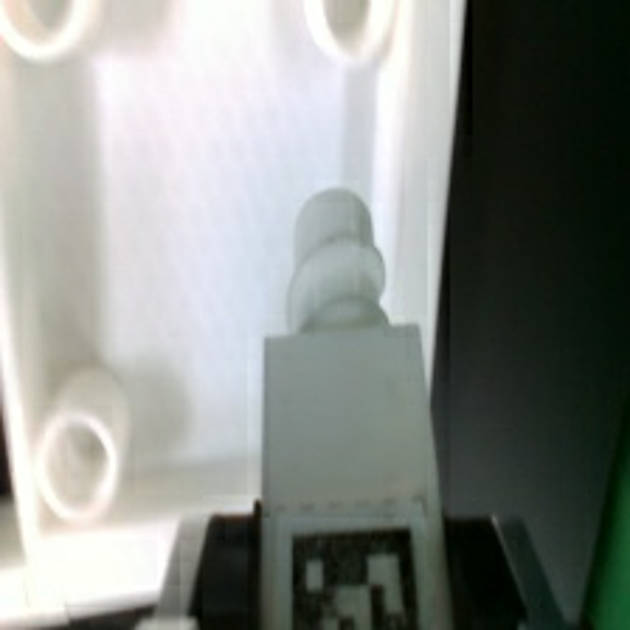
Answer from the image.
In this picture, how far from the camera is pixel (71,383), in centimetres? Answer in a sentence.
The camera sees pixel (71,383) at a depth of 20.2 centimetres.
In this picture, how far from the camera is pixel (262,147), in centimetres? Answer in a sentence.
The camera sees pixel (262,147) at a depth of 20.3 centimetres.
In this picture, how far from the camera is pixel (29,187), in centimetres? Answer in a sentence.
The camera sees pixel (29,187) at a depth of 18.8 centimetres.
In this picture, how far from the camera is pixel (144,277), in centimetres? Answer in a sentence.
The camera sees pixel (144,277) at a depth of 20.5 centimetres.
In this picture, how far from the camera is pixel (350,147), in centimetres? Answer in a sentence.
The camera sees pixel (350,147) at a depth of 21.0 centimetres.
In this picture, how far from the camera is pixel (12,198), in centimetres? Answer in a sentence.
The camera sees pixel (12,198) at a depth of 18.8 centimetres.
